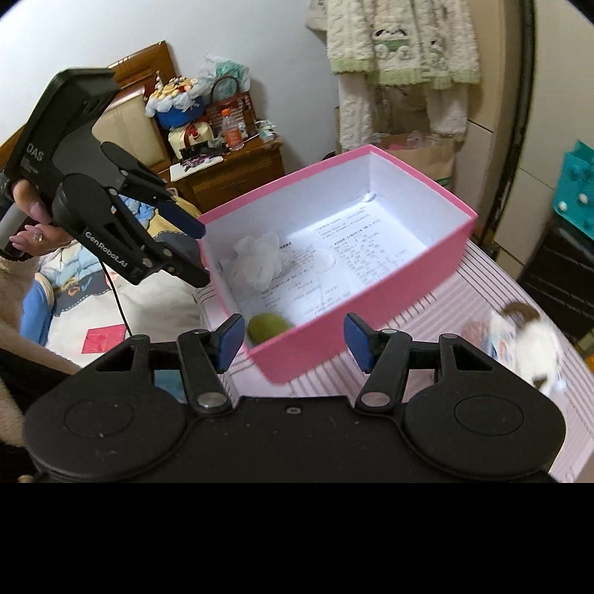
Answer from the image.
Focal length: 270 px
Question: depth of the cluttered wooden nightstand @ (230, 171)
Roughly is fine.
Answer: 1.04 m.

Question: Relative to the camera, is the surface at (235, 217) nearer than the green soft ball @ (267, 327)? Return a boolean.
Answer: False

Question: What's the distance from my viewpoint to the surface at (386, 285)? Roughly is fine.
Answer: 0.24 m.

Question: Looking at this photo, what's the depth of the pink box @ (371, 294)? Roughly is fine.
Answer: 0.24 m.

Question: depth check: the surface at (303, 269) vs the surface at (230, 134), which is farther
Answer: The surface at (230, 134).

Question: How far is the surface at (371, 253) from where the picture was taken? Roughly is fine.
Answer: 0.39 m.

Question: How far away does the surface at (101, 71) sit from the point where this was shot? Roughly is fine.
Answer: 0.13 m.

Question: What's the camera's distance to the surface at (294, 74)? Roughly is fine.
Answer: 1.19 m.

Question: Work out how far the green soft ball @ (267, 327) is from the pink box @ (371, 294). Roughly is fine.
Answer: 0.13 m.

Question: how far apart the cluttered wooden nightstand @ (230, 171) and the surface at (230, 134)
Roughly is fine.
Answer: 0.15 m.

